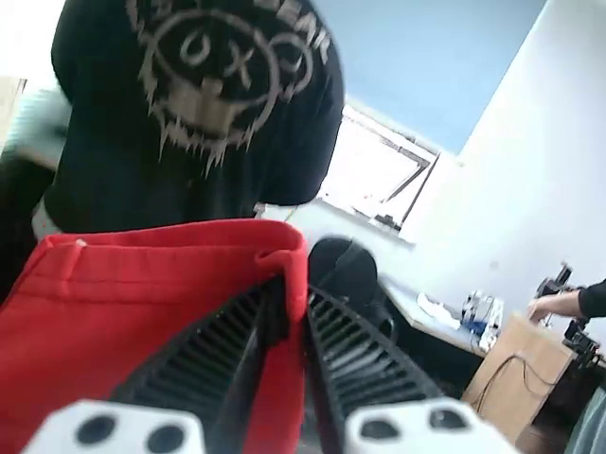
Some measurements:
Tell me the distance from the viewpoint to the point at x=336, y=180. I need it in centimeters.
It's roughly 245.7 cm from the lens.
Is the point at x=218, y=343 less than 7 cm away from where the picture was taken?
no
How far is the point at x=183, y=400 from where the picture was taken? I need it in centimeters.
Estimated at 8.5 cm.
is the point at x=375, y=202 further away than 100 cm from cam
yes
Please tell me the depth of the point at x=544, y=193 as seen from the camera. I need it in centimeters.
It's roughly 252.1 cm from the lens.
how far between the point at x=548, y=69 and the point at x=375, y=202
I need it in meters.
Close to 1.166 m.
